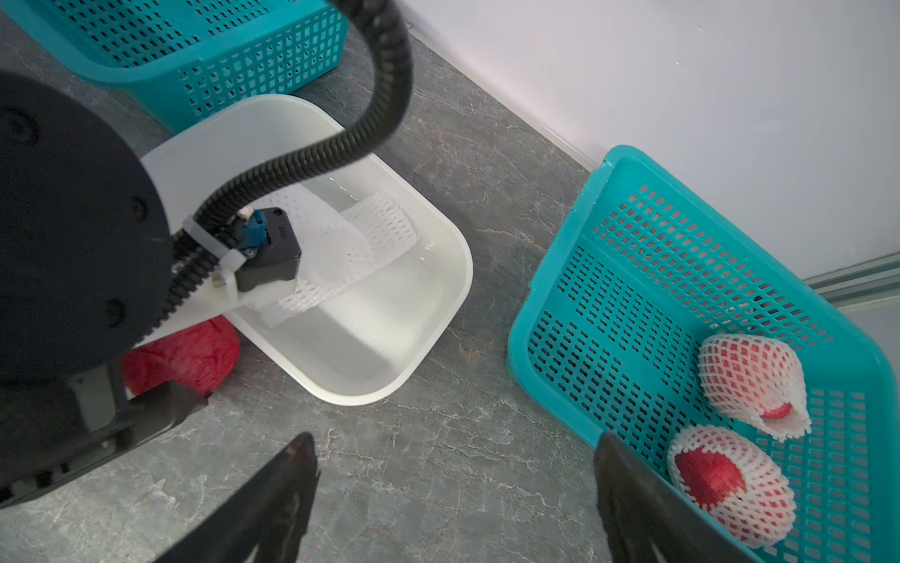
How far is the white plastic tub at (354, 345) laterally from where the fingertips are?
8.9cm left.
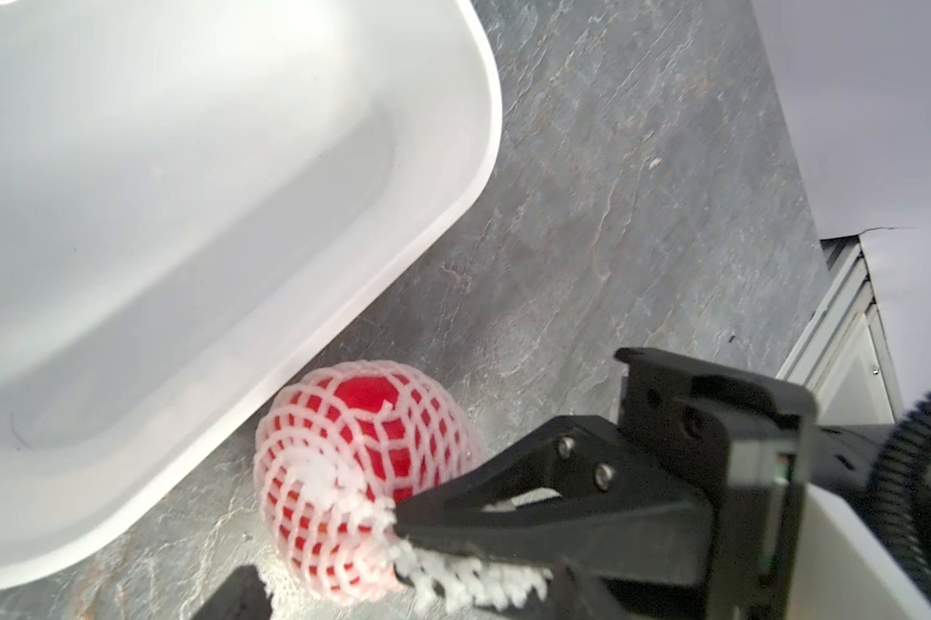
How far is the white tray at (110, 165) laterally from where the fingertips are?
11.3cm left.
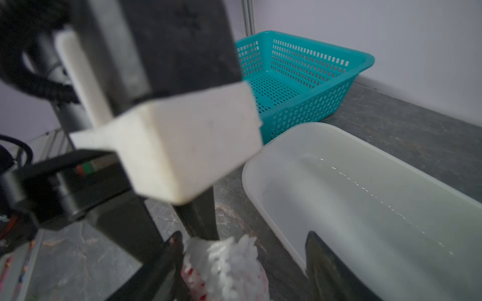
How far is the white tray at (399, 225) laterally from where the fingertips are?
18.4cm right.
